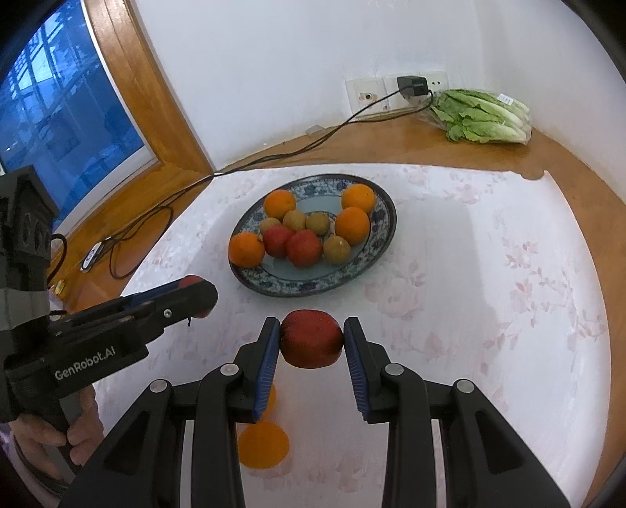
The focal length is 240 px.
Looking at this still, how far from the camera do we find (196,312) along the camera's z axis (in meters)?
0.14

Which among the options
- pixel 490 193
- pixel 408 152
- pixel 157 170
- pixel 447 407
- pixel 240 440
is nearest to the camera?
pixel 447 407

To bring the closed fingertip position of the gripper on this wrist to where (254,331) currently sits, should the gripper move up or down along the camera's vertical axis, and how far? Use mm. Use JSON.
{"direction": "down", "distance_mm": 23}

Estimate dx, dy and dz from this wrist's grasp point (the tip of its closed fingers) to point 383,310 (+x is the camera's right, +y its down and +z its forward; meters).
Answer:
(0.054, 0.000, 0.052)

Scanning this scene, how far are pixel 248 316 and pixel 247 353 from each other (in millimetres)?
126

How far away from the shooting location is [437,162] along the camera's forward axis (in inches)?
11.56

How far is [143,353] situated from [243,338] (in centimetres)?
11.9

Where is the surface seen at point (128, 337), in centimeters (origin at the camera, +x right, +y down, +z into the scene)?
(-7.8, 3.2, 7.6)

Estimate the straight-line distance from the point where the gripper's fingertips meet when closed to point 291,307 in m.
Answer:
0.08

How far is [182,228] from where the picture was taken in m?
0.35

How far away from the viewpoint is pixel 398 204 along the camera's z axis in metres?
0.25

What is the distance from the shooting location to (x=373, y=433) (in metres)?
0.13

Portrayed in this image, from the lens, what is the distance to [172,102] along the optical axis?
33.5 cm

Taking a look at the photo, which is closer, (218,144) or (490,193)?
(490,193)

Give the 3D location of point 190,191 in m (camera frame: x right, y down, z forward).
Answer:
(-0.268, -0.156, 0.460)

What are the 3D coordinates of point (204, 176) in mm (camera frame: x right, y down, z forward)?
(-243, -192, 472)

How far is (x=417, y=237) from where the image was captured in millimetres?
216

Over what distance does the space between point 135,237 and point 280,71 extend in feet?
1.51

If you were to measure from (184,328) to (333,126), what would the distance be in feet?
1.57

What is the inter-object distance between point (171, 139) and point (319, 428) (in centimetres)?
53.7

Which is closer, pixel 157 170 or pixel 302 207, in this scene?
pixel 302 207

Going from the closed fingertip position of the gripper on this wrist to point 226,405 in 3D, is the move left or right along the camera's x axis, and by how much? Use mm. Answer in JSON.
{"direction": "left", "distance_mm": 28}

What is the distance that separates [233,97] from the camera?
0.38 m

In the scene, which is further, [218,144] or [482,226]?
[218,144]

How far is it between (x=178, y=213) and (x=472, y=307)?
0.48 meters

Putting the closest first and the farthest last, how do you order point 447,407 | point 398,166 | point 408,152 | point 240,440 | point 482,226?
1. point 447,407
2. point 240,440
3. point 482,226
4. point 398,166
5. point 408,152

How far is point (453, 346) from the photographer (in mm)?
145
